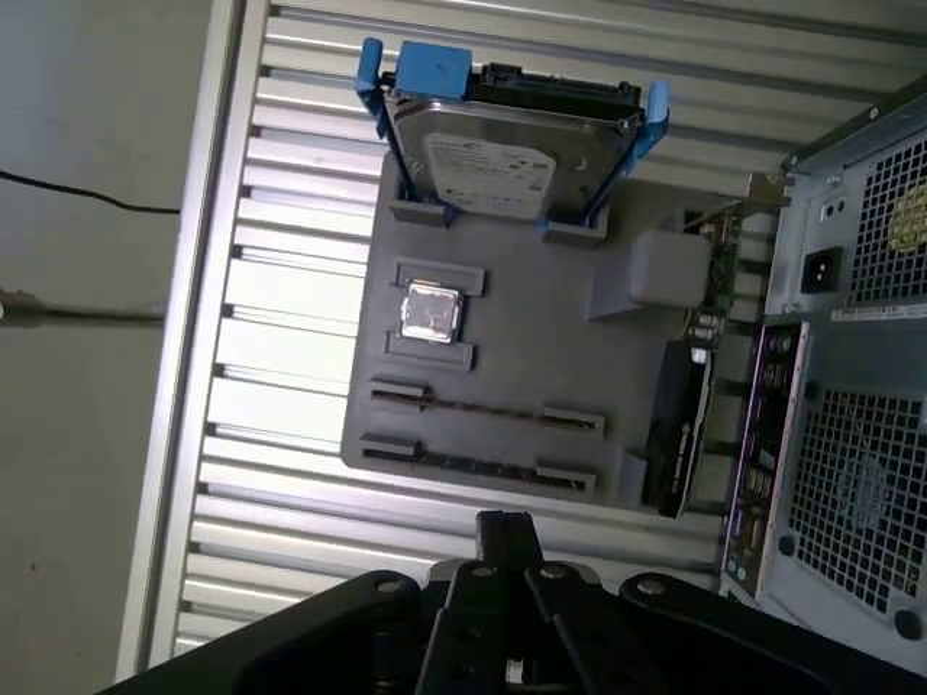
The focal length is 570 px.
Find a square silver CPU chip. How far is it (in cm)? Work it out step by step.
Position in the image: (429, 317)
Endpoints: (401, 307), (460, 317)
Span in the image = sqrt((460 - 401)**2 + (317 - 307)**2) = 60 px
Real span ~ 3.6 cm
Distance = focal length * real span / span in the image = 570 * 3.6 / 60 = 34.2 cm
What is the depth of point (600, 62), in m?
0.366
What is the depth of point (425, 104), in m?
0.220
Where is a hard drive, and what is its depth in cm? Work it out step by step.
Position in the image: (497, 141)
Endpoints: (374, 116), (637, 160)
Span in the image = sqrt((637 - 374)**2 + (160 - 116)**2) = 267 px
Real span ~ 11.1 cm
Distance = focal length * real span / span in the image = 570 * 11.1 / 267 = 23.7 cm
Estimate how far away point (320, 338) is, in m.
0.372
